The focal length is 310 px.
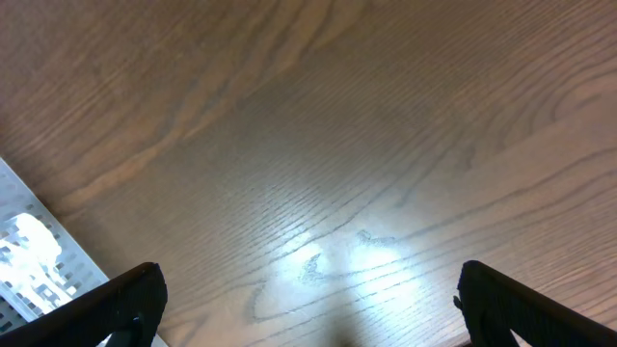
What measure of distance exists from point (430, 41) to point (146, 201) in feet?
1.068

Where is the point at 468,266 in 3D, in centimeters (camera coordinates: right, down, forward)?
(4.8, 2.8, 9.2)

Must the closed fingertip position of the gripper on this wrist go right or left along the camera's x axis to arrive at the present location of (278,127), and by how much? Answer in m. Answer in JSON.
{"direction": "left", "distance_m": 0.027}

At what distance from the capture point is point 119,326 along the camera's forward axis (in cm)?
7.5

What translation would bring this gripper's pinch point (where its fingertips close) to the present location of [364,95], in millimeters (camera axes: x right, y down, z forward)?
(56, -106, 199)

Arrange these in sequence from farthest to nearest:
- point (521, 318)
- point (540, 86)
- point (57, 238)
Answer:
1. point (57, 238)
2. point (540, 86)
3. point (521, 318)

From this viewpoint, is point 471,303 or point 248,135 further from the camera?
point 248,135

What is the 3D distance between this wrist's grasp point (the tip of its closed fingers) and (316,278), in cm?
27.1

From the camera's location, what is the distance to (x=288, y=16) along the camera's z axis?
0.278m

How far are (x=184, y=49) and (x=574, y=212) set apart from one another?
0.416m

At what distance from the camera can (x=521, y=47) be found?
0.901 ft

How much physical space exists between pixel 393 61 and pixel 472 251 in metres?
0.215

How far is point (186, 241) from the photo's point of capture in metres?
0.348

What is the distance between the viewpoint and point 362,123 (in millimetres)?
301

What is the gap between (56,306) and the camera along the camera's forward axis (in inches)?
13.27

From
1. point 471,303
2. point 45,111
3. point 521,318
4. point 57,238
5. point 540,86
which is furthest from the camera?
point 57,238

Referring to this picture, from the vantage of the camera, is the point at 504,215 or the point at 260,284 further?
the point at 260,284

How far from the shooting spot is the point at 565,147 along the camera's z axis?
0.975 feet

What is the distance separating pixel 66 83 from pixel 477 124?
15.82 inches

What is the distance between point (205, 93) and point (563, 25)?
32.5cm

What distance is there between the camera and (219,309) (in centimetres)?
37.1

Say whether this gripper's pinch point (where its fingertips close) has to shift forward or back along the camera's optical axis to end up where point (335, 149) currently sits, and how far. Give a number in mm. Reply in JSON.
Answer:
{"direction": "forward", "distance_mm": 215}

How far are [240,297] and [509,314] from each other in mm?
337

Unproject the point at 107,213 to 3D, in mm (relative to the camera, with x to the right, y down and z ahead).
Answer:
(-219, 46, 343)

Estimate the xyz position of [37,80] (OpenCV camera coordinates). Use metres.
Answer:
(-0.265, -0.091, 0.306)

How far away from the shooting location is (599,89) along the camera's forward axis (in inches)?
11.06

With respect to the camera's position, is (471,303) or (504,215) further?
(504,215)
